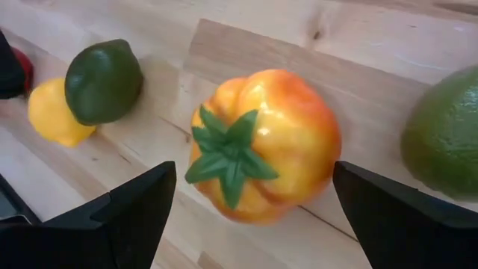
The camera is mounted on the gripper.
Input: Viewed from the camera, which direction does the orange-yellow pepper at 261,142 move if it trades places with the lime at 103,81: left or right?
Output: left
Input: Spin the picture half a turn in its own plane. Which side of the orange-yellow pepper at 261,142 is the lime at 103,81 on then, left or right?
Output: right
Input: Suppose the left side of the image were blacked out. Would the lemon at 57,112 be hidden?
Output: yes
